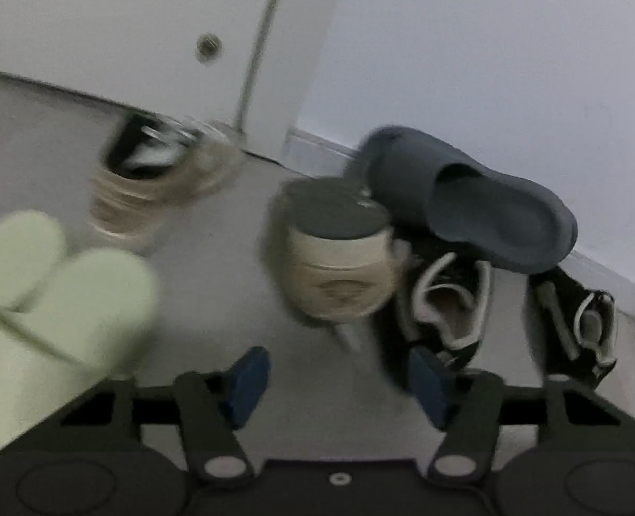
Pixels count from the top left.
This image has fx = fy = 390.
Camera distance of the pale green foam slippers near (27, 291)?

25.0 centimetres, roughly.

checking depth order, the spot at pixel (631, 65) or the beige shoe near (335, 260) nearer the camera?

I'd say the beige shoe near (335, 260).

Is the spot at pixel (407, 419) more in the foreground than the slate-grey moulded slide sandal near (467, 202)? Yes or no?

Yes

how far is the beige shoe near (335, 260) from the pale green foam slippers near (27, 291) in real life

24.7 centimetres

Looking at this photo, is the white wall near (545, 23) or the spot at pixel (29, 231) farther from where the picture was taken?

It would be the white wall near (545, 23).

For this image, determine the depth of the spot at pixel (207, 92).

About 47.7 centimetres from the camera.

